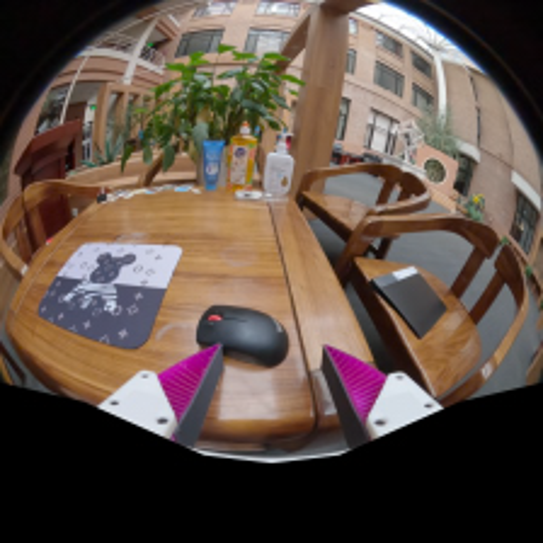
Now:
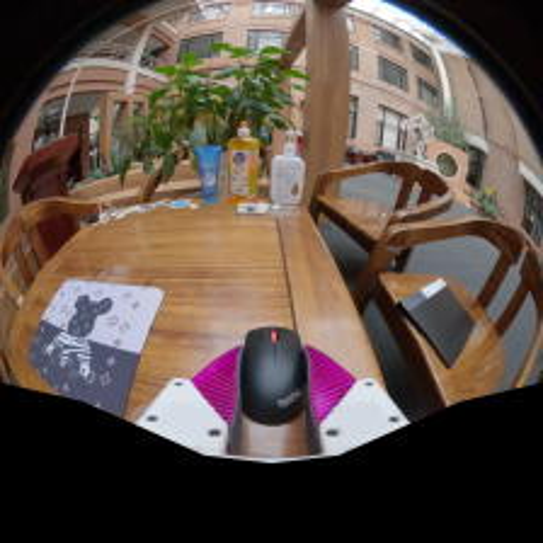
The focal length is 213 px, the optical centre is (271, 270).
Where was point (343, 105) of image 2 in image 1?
[333, 109]
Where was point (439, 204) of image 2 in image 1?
[416, 202]
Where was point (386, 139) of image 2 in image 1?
[375, 142]
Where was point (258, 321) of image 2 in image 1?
[259, 268]
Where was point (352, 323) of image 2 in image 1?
[328, 274]
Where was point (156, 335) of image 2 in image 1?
[178, 276]
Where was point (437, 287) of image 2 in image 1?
[409, 272]
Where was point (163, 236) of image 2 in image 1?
[174, 212]
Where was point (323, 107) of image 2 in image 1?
[314, 110]
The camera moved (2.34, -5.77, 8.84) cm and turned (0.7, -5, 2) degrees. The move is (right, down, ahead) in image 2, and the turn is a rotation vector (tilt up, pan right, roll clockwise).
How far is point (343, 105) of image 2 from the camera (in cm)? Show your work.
Same point in image 1: (333, 109)
Lens distortion: too large to triangulate
Estimated depth ≈ 116.2 cm
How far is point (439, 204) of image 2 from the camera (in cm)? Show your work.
Same point in image 1: (416, 202)
Lens distortion: too large to triangulate
Estimated depth ≈ 68.8 cm
